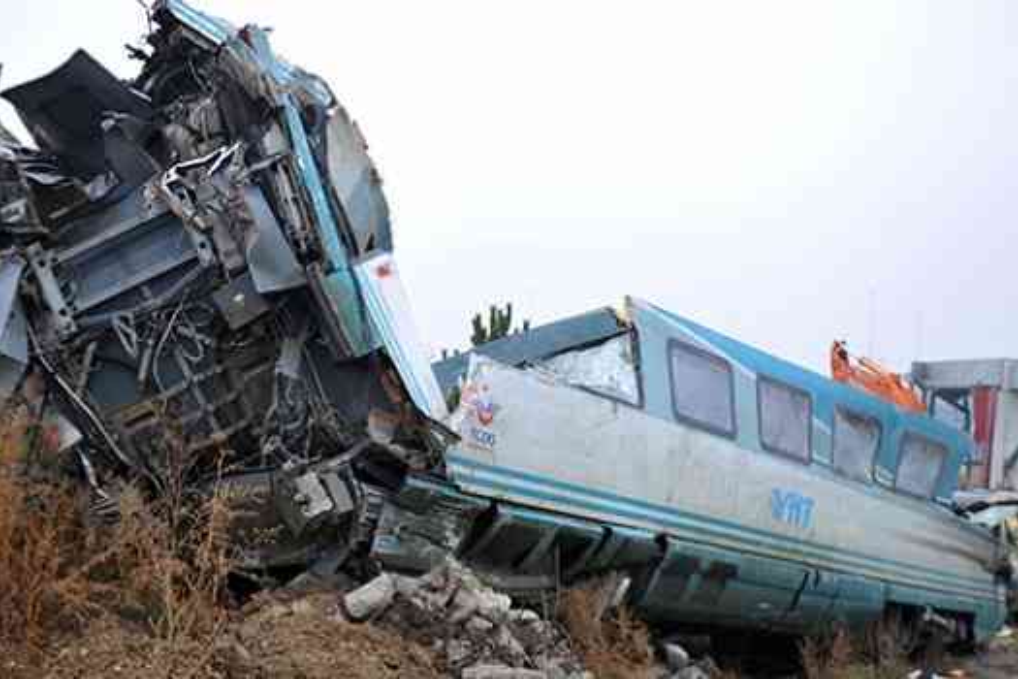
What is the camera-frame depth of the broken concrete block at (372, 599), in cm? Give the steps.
Edge pixels: (344, 614), (396, 582)
Real size across the view ≈ 28.7 cm
Apparent size = sqrt((396 - 344)^2 + (614 - 582)^2) = 61 px
Focal length ≈ 1090 px
Depth = focal length * real size / apparent size = 1090 * 28.7 / 61 = 512.8 cm
